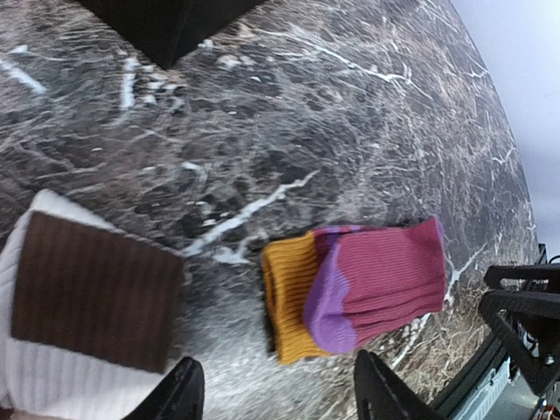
Input: At what distance from the camera does the spot at pixel column 362, row 132 appear? Measure in inches.
Output: 9.3 in
Input: Let me know the depth of the spot at pixel column 61, row 86. Measure in inches.
Output: 5.3 in
Input: So which is further, the spot at pixel column 402, row 260 or the spot at pixel column 48, row 330?
Output: The spot at pixel column 402, row 260
Input: Would you say the spot at pixel column 447, row 364 is behind the spot at pixel column 295, row 135, depth-wise, from the camera's view? (yes/no)
Output: Yes
Input: What's the distance from my viewpoint to the spot at pixel column 418, row 136? Measure in inches.
Output: 10.9 in
Input: Can you estimate how far the spot at pixel column 418, row 136 is from the spot at pixel column 362, row 132? Measure in inches.
Output: 3.4 in
Input: Find the distance between the spot at pixel column 48, row 330 and the spot at pixel column 295, row 135. Measure in inches.
Output: 7.4 in
